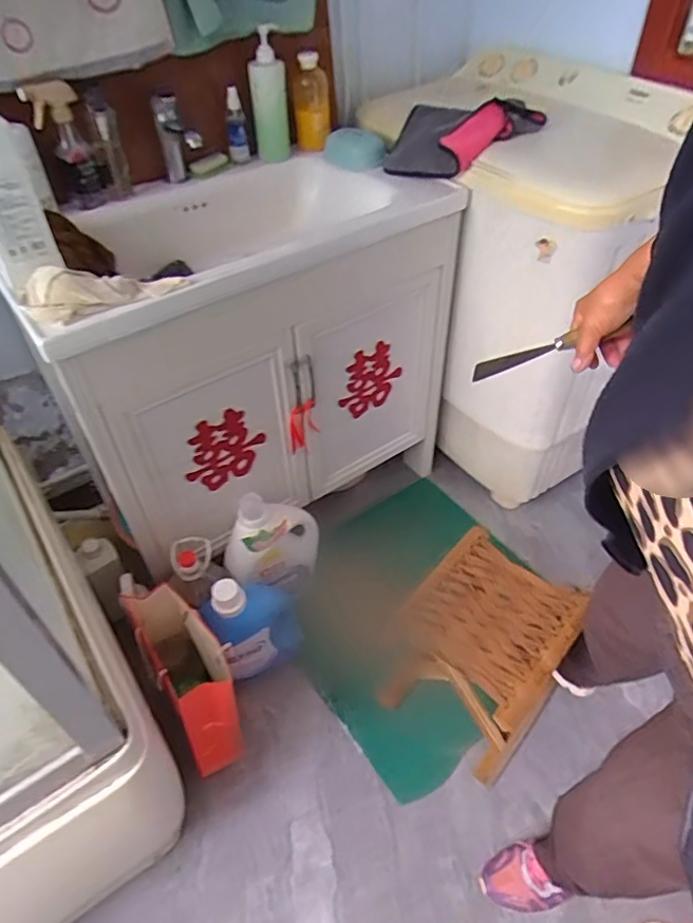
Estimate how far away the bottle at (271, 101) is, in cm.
116.4
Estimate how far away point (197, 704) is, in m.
1.038
